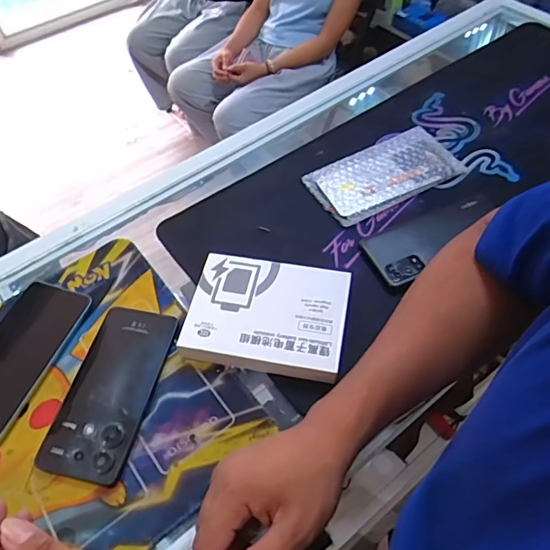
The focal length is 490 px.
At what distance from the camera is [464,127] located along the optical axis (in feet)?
2.128

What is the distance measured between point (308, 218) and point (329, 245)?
45 mm

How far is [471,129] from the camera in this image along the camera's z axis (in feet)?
2.119

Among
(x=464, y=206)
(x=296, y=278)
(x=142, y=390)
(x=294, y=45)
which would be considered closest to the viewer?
(x=142, y=390)

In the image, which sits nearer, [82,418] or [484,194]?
[82,418]

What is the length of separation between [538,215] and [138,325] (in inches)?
14.10

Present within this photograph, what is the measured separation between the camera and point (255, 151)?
0.659 metres

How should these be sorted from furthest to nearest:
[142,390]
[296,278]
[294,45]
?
[294,45]
[296,278]
[142,390]

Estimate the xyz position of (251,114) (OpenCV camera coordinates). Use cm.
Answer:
(-7.6, -52.1, 159.9)

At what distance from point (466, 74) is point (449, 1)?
1.298 meters

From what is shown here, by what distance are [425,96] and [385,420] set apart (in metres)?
0.480

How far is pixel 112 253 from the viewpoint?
54.5 centimetres

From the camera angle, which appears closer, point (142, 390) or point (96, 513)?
point (96, 513)

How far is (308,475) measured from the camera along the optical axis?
342 millimetres

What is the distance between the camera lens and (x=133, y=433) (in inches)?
16.84

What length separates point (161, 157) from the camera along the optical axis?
7.632ft

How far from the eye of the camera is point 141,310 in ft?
1.630

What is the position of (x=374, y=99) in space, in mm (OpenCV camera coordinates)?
(153, -270, 757)

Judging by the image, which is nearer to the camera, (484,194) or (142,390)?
(142,390)

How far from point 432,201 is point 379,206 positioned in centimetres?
6.1

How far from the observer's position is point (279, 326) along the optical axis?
1.499 feet

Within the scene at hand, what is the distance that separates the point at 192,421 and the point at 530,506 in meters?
0.276

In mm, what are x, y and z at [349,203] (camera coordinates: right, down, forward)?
(86, -82, 569)
